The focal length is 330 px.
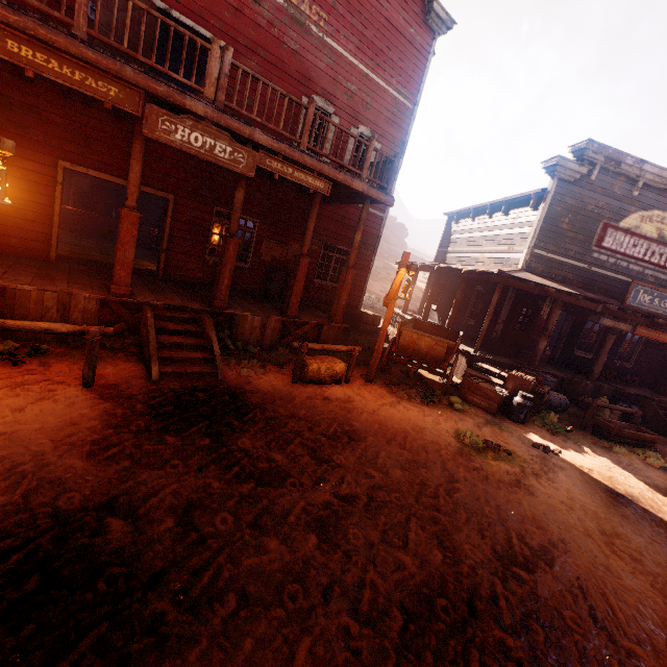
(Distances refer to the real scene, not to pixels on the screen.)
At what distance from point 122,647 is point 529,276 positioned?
12.6 m

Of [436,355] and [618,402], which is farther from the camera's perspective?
[618,402]

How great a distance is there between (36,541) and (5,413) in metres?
2.16

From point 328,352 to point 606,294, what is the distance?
37.5 ft

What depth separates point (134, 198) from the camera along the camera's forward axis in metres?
6.36

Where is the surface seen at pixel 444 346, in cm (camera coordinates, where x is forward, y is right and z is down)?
(811, 270, 32)

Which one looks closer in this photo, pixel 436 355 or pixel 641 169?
pixel 436 355

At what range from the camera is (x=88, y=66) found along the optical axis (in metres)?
5.06

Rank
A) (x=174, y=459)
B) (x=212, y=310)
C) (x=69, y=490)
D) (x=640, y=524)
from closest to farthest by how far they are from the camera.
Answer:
(x=69, y=490) < (x=174, y=459) < (x=640, y=524) < (x=212, y=310)

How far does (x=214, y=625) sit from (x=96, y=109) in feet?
32.8

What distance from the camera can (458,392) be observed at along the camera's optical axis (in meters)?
9.95

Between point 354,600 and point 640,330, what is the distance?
13798 millimetres

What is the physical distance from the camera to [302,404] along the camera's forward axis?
251 inches

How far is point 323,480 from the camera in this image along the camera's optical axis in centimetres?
434

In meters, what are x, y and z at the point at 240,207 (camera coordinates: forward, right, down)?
(7.51, -2.10, -2.83)

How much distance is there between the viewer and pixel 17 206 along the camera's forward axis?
737 cm

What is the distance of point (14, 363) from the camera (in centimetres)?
504

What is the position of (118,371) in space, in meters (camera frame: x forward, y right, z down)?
(5.70, -3.68, 0.65)

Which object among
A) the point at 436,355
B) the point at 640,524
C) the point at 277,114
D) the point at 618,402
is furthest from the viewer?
the point at 618,402

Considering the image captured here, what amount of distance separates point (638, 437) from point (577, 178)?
346 inches

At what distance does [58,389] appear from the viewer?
4746 mm

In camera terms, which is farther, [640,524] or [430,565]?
[640,524]

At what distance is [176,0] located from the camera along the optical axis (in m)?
7.82
